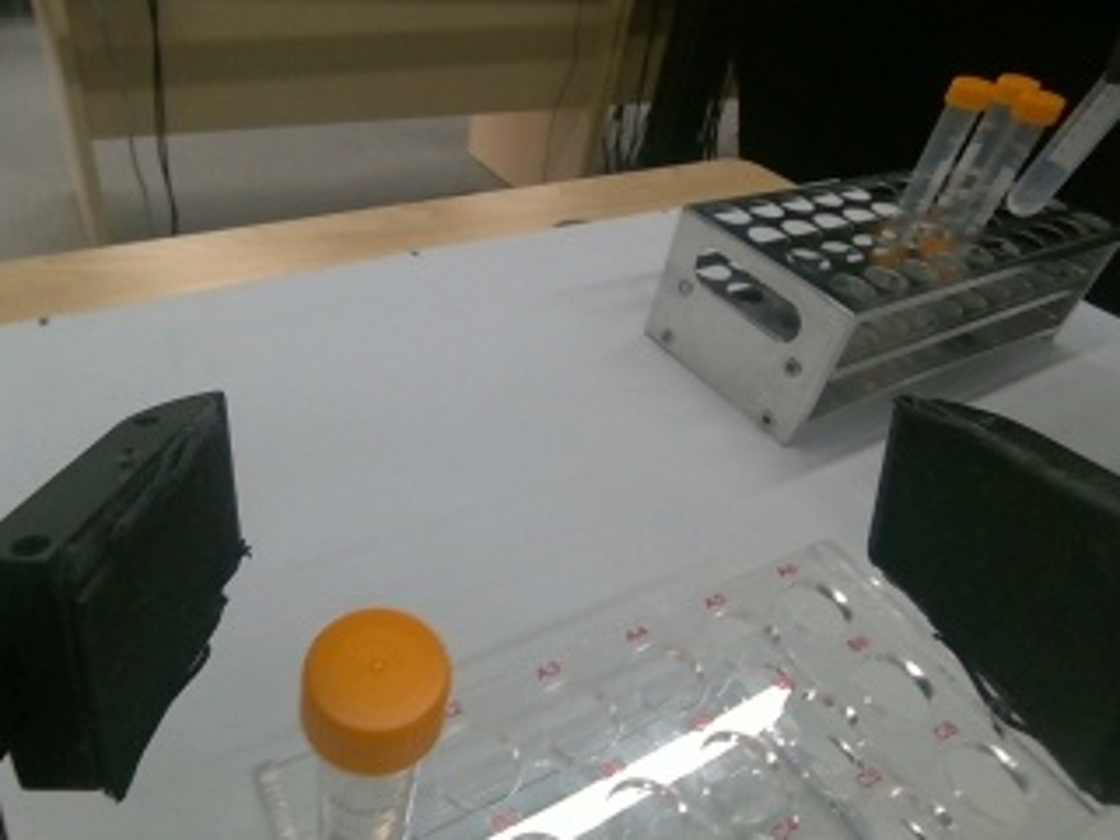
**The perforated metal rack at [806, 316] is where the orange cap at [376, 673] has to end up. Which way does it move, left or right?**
right

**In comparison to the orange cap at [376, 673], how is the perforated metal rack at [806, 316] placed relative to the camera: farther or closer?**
farther

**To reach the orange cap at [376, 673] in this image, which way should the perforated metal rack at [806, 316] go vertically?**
down

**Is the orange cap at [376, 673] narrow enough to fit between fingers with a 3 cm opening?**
yes

